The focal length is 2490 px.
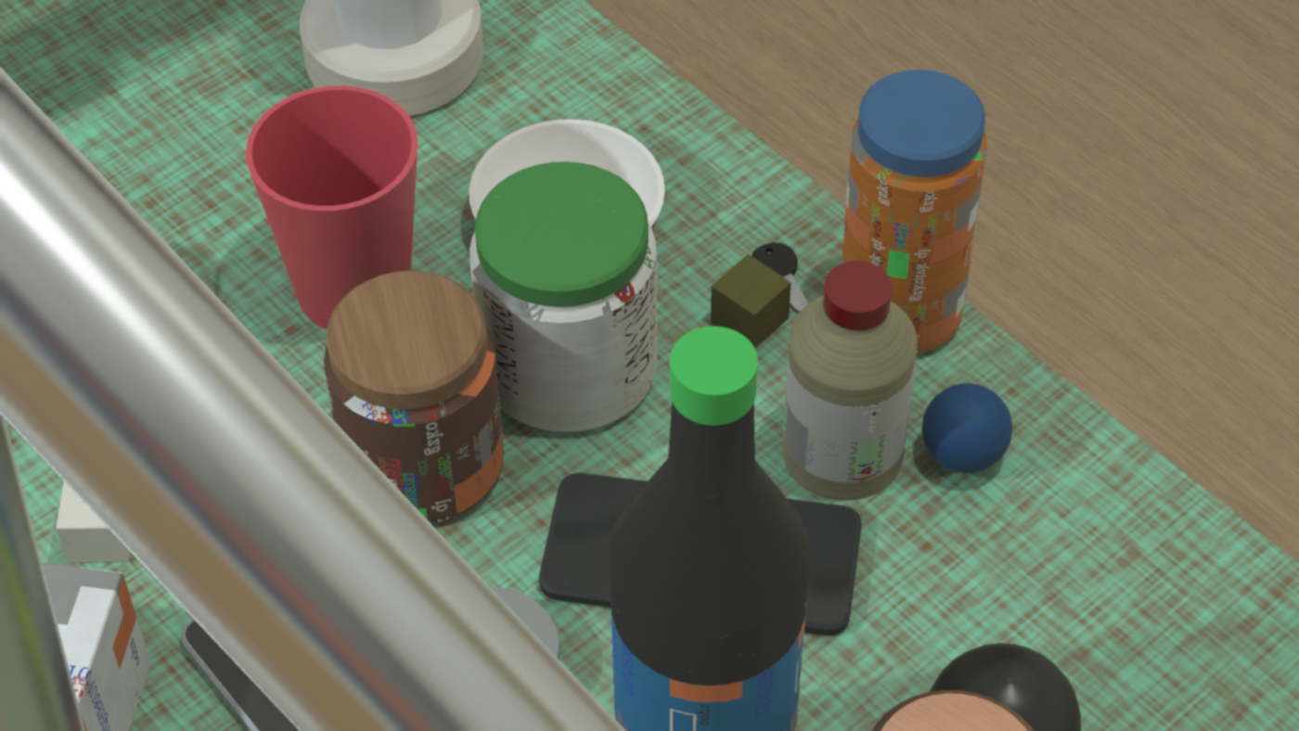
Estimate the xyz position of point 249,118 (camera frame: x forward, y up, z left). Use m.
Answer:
(1.340, 0.133, 0.216)

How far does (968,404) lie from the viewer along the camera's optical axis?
45.79 inches

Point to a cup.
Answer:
[334, 169]

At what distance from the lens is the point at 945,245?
46.03 inches

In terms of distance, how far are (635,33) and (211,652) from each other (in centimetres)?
159.0

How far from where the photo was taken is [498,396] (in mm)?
1157

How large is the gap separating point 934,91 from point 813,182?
17.1 cm

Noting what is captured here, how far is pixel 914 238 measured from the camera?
1161 mm

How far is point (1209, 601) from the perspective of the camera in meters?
1.145

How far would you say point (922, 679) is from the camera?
112.0cm

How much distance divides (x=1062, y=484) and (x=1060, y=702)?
0.167 meters

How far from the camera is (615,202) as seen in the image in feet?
3.786

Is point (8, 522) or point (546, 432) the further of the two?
point (546, 432)

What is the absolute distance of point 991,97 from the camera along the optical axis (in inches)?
100.98

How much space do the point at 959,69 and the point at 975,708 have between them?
1678 millimetres

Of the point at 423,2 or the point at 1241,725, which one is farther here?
the point at 423,2

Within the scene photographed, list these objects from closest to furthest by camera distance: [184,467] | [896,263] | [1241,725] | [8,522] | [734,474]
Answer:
[184,467] → [8,522] → [734,474] → [1241,725] → [896,263]

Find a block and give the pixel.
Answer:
(751, 300)

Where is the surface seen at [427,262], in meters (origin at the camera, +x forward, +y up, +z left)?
(1.276, 0.053, 0.114)
